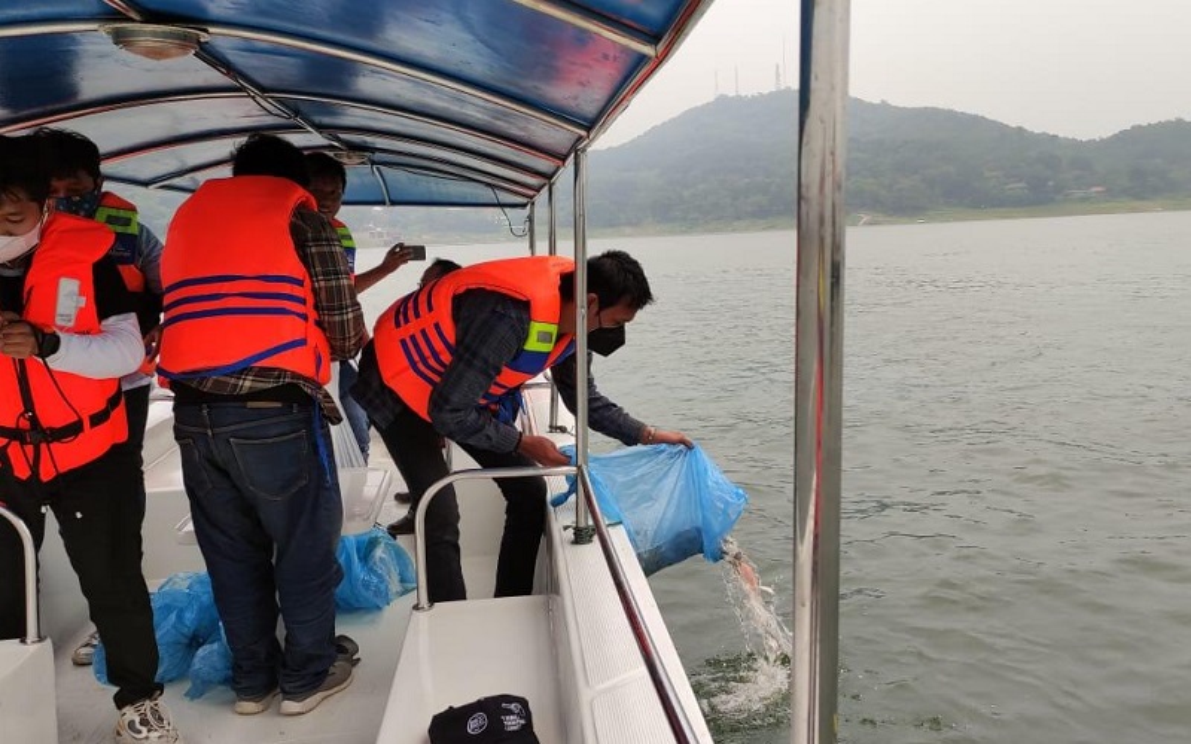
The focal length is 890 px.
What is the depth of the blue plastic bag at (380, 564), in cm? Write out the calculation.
Endpoints: (375, 526), (375, 611)
Actual size ~ 30.8 cm
Apparent size = 611 - 526 = 85 px
Depth = focal length * actual size / apparent size = 890 * 30.8 / 85 = 322.5 cm
